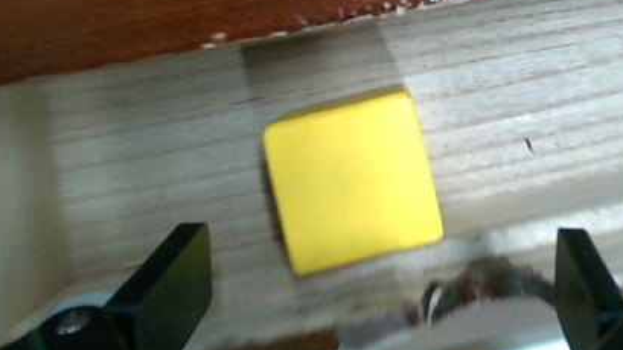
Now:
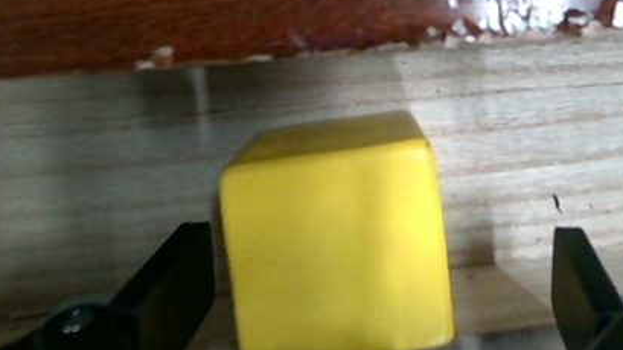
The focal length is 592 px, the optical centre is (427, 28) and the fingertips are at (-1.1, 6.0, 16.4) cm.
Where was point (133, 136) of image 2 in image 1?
[197, 123]
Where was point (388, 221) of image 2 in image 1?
[385, 153]
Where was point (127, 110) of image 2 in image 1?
[192, 104]
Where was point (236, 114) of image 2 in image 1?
[271, 100]
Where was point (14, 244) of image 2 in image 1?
[118, 213]
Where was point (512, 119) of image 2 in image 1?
[485, 82]
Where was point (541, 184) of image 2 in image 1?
[514, 131]
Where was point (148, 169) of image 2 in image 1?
[210, 148]
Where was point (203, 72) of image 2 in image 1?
[244, 69]
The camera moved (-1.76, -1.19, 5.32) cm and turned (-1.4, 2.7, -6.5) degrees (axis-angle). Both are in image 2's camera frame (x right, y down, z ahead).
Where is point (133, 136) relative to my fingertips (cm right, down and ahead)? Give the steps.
Same point in image 1: (197, 123)
Lens distortion: small
Without the rotation = (197, 123) rotated by (1.4, -2.7, 6.5) degrees = (156, 81)
Shift in y = 81 - 136 = -55 px
Pixels from centre = 81 - 28 = 53 px
Depth = (focal length * move down - pixels from centre * move ahead) / shift = (592 * (-1.19) - 53 * 5.32) / (-55) = (-704.48 - 281.96) / (-55) = -986.44 / (-55) = 17.9 cm
Right of the camera = (x - centre x) * depth / focal length = (133 - 427) * 17.9 / 592 = -8.9 cm
Down from the camera = (y - centre y) * depth / focal length = (136 - 28) * 17.9 / 592 = 3.3 cm
Offset = (right, down, depth) - fingertips = (-8.9, 3.3, 17.9) - (-1.1, 6.0, 16.4) = (-7.8, -2.7, 1.5) cm
If I closed now, would that point be between the fingertips? no
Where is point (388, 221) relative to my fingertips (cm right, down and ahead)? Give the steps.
Same point in image 1: (385, 153)
Lens distortion: small
Without the rotation = (385, 153) rotated by (1.4, -2.7, 6.5) degrees = (344, 131)
Shift in y = 131 - 221 = -90 px
Pixels from centre = 131 - 28 = 103 px
Depth = (focal length * move down - pixels from centre * move ahead) / shift = (592 * (-1.19) - 103 * 5.32) / (-90) = (-704.48 - 547.96) / (-90) = -1252.44 / (-90) = 13.9 cm
Right of the camera = (x - centre x) * depth / focal length = (388 - 427) * 13.9 / 592 = -0.9 cm
Down from the camera = (y - centre y) * depth / focal length = (221 - 28) * 13.9 / 592 = 4.5 cm
Offset = (right, down, depth) - fingertips = (-0.9, 4.5, 13.9) - (-1.1, 6.0, 16.4) = (0.2, -1.5, -2.5) cm
If I closed now, would that point be between the fingertips? maybe
